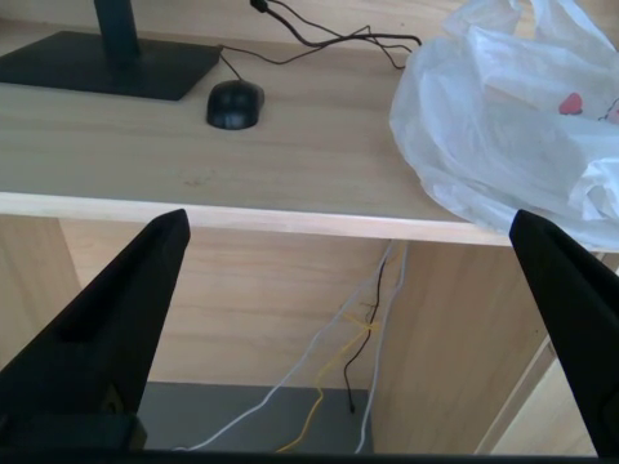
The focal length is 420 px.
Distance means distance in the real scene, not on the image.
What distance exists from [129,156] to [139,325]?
0.875 feet

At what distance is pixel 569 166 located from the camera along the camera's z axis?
0.777ft

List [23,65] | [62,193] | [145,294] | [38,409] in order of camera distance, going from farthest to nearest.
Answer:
[23,65], [62,193], [145,294], [38,409]

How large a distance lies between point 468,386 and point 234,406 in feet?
2.46

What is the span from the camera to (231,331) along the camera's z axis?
1052 millimetres

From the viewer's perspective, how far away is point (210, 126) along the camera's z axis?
39.8cm

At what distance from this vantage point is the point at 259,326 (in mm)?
1040

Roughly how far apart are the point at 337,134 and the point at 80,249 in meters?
0.74

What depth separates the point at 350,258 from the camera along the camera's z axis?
91.0cm

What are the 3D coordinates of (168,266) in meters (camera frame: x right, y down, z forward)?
(-0.039, 0.010, 0.117)

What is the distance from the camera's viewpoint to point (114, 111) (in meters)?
0.41

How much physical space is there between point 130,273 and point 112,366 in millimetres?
25

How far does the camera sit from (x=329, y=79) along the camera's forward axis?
55.0cm

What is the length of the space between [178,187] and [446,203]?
18.7 cm

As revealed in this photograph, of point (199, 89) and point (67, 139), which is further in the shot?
point (199, 89)

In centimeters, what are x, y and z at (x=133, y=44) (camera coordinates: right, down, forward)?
(-21.3, -22.7, 51.6)

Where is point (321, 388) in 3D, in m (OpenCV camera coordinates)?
(0.033, 0.430, 1.143)

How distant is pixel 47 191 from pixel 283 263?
66.3 centimetres

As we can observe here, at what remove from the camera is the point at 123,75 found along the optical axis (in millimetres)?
476

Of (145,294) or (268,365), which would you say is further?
(268,365)

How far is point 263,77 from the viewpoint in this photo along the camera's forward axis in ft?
1.75

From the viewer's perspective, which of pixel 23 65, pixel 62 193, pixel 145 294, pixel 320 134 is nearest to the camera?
pixel 145 294

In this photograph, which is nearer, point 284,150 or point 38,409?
point 38,409
